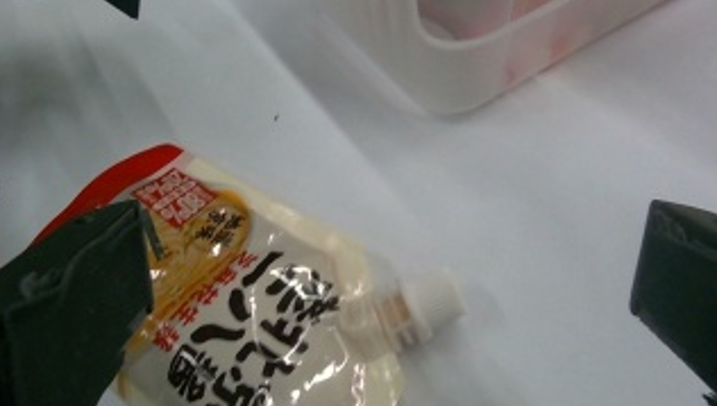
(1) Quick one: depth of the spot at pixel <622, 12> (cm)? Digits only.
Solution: 23.0
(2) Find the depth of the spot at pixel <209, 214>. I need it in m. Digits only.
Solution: 0.200
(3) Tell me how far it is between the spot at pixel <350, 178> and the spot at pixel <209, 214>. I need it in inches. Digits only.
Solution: 2.4
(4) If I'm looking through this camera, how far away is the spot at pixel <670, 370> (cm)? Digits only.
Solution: 16.1
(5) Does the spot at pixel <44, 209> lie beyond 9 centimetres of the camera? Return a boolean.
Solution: True
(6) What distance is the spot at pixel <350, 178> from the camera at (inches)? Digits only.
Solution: 8.5
